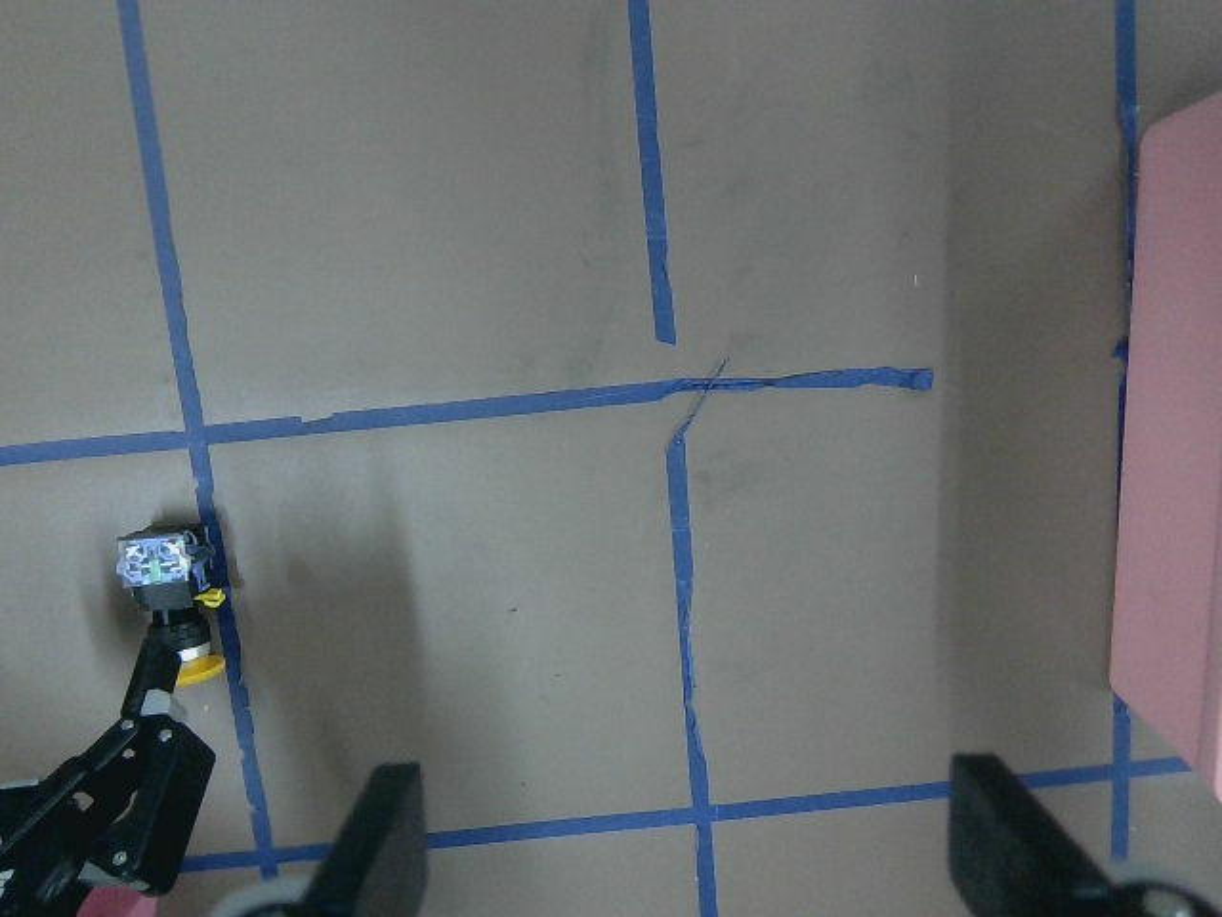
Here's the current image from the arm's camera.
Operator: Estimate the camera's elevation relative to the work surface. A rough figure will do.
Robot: roughly 18 in
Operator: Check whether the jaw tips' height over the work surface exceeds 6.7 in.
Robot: yep
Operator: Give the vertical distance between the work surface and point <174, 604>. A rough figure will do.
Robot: roughly 1 in
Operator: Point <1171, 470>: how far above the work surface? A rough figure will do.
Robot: roughly 2 in
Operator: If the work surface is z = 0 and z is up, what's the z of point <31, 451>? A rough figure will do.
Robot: roughly 0 in
